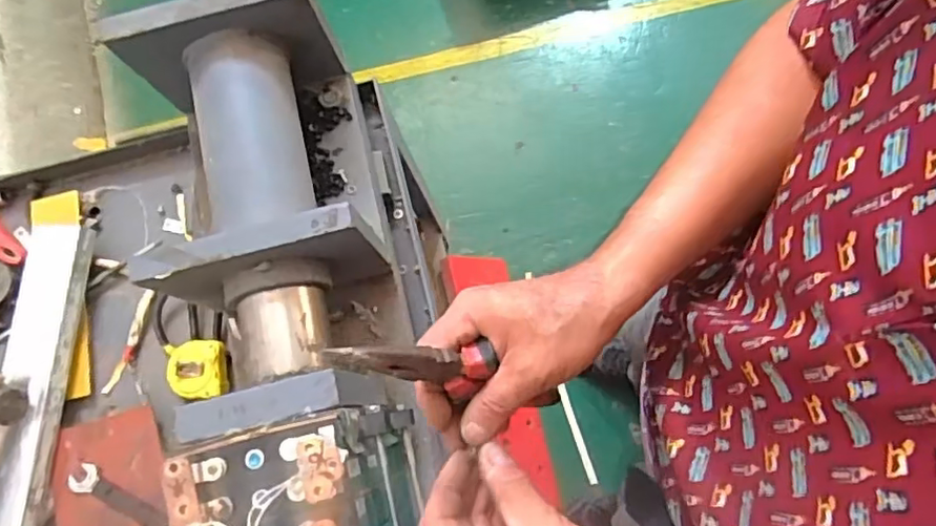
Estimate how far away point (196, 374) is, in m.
0.759
